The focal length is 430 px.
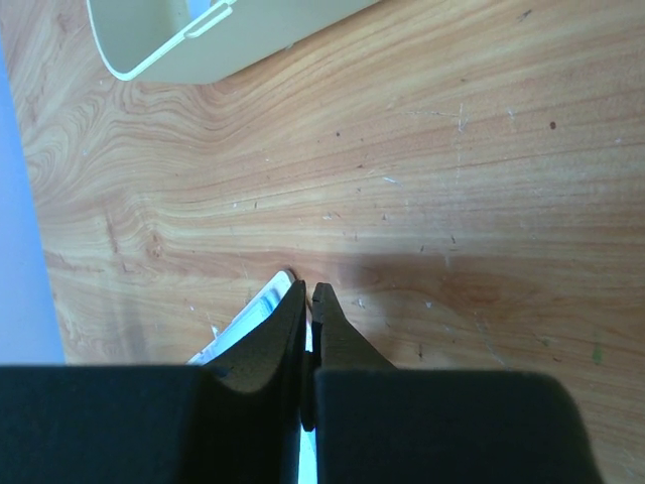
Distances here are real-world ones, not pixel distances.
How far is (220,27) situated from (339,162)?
5.6 centimetres

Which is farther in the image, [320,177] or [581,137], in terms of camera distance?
[320,177]

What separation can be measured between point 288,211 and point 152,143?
13.6 cm

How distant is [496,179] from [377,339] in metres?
0.070

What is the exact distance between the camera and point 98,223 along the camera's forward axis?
0.383 meters

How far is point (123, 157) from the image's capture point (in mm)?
308

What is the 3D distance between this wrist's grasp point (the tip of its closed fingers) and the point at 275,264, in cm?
4.6

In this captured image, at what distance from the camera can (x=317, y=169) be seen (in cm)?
16.0

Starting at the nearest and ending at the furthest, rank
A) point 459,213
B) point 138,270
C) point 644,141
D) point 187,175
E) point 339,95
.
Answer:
point 644,141, point 459,213, point 339,95, point 187,175, point 138,270

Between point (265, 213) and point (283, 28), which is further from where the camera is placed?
point (265, 213)

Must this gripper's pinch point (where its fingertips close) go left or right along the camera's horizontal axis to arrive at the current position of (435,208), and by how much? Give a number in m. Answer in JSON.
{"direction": "right", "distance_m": 0.036}

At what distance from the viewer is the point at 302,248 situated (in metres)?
0.175

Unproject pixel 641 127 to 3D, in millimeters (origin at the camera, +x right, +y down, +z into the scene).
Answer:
(65, -23, 86)

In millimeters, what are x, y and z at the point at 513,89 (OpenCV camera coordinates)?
(46, -37, 103)

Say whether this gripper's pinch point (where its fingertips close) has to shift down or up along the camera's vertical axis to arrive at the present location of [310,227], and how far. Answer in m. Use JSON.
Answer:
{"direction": "up", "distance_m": 0.024}

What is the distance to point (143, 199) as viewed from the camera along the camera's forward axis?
0.963ft

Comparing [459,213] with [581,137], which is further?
[459,213]

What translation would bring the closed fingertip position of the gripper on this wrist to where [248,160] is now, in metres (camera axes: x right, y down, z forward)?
(-0.030, -0.055, 0.044)

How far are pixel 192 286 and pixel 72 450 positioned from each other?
23.6 centimetres

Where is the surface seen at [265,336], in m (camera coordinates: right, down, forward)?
(-0.013, 0.021, 0.096)

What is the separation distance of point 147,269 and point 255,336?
0.239m

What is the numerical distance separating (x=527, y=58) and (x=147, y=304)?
0.296 meters

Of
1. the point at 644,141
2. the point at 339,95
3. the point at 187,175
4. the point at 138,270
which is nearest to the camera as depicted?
the point at 644,141

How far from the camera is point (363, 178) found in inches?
5.69

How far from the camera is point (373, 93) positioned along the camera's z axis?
0.135 m

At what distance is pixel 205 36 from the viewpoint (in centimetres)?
12.9

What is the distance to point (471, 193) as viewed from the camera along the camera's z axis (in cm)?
11.6
